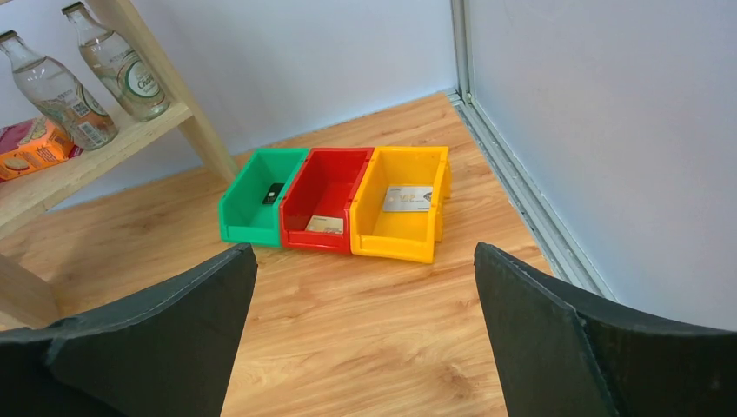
Which lies at the greater depth: the point at (623,391) or the point at (51,137)? Use a full sentence.

For the point at (623,391) versus the point at (51,137), the deeper object is the point at (51,137).

The point at (274,24) closer than 100 centimetres to the lens? Return a boolean.

true

Which sits further from the lens, the point at (498,122) or the point at (448,401)? Use a full sentence.

As for the point at (448,401) and the point at (498,122), the farther away is the point at (498,122).

